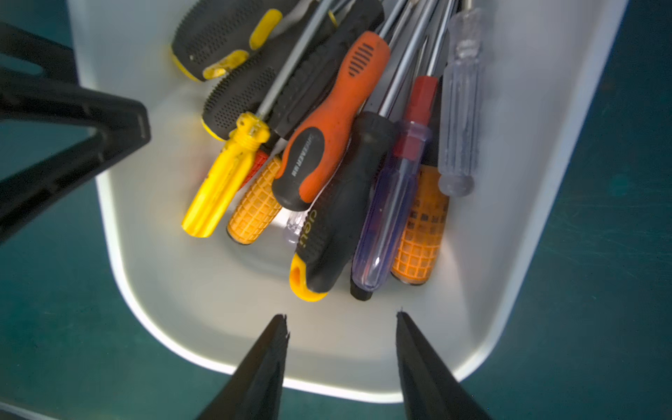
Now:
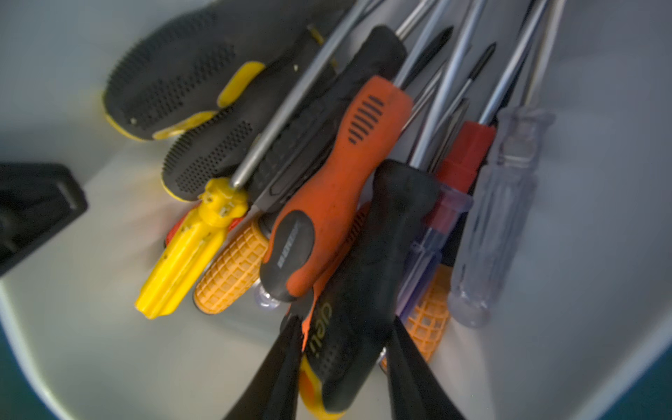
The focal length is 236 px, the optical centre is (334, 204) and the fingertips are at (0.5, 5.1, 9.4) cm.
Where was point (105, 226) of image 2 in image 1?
[161, 161]
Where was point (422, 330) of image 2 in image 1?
[414, 259]
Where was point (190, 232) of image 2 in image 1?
[226, 152]
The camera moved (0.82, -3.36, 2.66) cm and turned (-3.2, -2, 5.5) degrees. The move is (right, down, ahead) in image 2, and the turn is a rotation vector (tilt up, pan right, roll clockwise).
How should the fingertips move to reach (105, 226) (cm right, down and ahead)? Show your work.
Match in image 1: (161, 161)
Lens distortion: small
Corrected for the turn = (161, 161) rotated by (3.2, 2, -5.5) degrees = (168, 165)
Shift in x = 168 - 105 = 63 px
Pixels from centre = 168 - 334 = -166 px
Depth = (focal length · move right - pixels from centre · move ahead) / shift = (236 · 0.82 - (-166) · 2.66) / 63 = (193.52 - (-441.56)) / 63 = 635.08 / 63 = 10.1 cm
Right of the camera = (x - centre x) · depth / focal length = (105 - 334) · 10.1 / 236 = -9.8 cm
Down from the camera = (y - centre y) · depth / focal length = (226 - 204) · 10.1 / 236 = 0.9 cm
From the fingertips = (right, down, depth) - fingertips = (-9.8, 0.9, 10.1) - (0.5, 5.1, 9.4) = (-10.3, -4.2, 0.7) cm
Between the fingers? no
